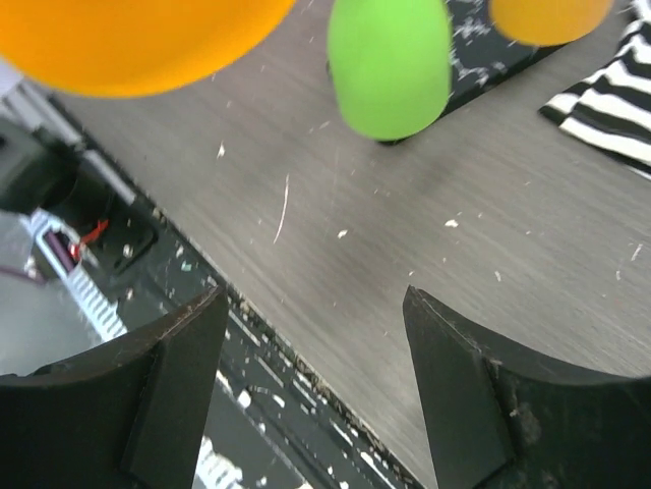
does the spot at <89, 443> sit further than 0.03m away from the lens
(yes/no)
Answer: Yes
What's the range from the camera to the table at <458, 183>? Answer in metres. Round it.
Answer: 0.40
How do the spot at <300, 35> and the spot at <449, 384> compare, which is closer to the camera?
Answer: spot at <449, 384>
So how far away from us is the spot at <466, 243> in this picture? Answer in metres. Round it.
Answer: 0.37
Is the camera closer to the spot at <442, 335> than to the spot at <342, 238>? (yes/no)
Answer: Yes
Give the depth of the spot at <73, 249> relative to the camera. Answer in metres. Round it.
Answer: 0.48
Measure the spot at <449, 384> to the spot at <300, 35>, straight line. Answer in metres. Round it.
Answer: 0.52
